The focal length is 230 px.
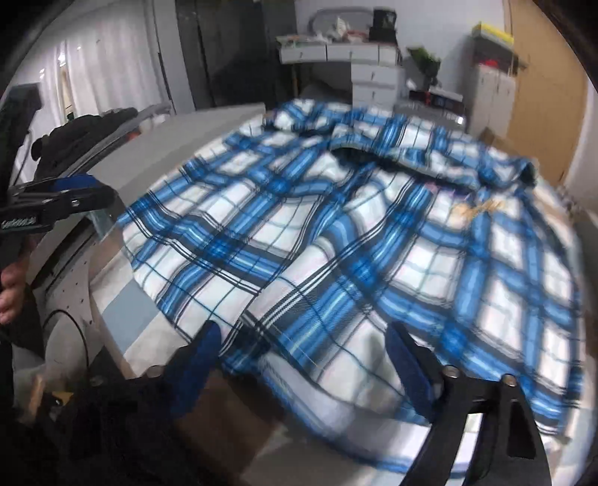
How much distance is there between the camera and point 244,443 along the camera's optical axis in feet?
0.323

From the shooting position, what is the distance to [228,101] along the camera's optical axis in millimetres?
1844

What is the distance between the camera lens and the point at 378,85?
3.950 feet

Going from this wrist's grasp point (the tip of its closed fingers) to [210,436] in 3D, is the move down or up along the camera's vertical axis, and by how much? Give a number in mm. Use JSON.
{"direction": "down", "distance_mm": 73}

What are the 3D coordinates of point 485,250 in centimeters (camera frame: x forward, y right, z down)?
(17.9, 18.3, -0.6)

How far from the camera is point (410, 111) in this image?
3.491 feet

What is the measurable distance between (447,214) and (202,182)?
0.964 feet

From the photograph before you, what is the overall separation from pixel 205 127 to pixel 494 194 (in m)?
0.515

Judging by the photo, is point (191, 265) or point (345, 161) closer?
point (191, 265)

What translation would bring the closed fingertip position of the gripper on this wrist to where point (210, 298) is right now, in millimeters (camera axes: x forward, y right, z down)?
(28, -70, -6)

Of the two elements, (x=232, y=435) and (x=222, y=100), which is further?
(x=222, y=100)

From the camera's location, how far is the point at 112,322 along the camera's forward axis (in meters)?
0.142

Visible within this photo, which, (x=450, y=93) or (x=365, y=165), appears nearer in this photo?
(x=365, y=165)

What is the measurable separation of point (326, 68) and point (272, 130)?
1592 mm

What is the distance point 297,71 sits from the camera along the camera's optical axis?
144.7 cm

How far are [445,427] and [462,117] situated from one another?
60.12 inches

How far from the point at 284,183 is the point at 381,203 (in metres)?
0.106

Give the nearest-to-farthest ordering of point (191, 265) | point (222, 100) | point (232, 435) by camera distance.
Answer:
point (232, 435), point (191, 265), point (222, 100)

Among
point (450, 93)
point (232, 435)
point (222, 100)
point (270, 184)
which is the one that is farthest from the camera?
point (222, 100)

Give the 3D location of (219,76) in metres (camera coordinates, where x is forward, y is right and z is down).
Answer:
(1.625, -0.843, -1.790)

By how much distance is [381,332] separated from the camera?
13.6cm

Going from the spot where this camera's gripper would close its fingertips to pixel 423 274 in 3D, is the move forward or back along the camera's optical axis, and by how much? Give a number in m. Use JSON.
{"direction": "forward", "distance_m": 0.038}

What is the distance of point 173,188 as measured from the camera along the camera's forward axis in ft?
0.838

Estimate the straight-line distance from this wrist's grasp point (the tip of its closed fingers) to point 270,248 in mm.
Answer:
78

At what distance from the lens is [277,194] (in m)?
0.232

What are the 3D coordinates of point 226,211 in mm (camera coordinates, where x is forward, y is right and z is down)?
(215, -78, -45)

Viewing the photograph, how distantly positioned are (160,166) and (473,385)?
42.5 cm
